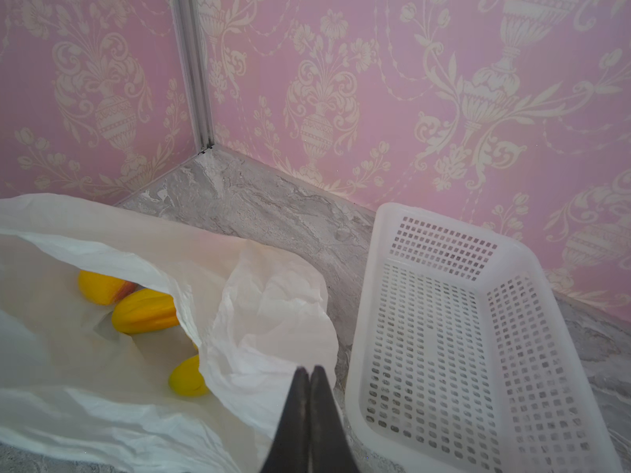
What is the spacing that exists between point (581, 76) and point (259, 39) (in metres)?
0.532

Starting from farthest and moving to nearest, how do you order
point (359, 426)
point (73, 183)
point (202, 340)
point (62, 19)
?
point (73, 183), point (62, 19), point (359, 426), point (202, 340)

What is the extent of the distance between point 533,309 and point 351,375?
1.008ft

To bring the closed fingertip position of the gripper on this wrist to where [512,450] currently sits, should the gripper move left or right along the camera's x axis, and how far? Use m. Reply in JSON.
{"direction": "right", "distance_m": 0.249}

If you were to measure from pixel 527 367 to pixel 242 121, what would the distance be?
0.707 metres

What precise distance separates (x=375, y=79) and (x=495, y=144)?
23.2 cm

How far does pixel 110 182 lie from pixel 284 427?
66.8 cm

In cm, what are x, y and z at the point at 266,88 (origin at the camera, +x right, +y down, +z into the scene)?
(-11.0, -31.0, 58.3)

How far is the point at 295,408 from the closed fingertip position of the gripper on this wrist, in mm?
22

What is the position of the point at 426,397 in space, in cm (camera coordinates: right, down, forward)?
(15.1, 20.5, 37.1)

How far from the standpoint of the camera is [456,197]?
541mm

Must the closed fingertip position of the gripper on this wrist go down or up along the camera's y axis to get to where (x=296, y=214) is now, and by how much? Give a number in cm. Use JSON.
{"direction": "up", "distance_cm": 9.4}

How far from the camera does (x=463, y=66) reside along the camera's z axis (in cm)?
41.4

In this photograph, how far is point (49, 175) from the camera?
0.450 m

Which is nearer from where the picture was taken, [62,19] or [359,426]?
[359,426]

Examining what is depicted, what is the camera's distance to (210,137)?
73.2 cm

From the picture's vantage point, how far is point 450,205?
1.822 ft

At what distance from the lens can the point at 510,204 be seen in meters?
0.504

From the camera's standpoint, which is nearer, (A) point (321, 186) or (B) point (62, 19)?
(B) point (62, 19)

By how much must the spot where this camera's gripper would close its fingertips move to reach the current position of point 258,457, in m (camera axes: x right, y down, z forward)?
(-0.051, 0.147, 0.158)

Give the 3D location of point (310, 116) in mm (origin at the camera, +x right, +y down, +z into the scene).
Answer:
(-12, -246, 577)

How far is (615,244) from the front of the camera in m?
0.468

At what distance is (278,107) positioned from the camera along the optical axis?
59.7 centimetres

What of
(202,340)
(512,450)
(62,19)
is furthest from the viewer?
(62,19)

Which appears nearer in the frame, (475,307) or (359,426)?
(359,426)

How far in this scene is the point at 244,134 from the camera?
685 millimetres

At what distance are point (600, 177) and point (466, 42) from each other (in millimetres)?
287
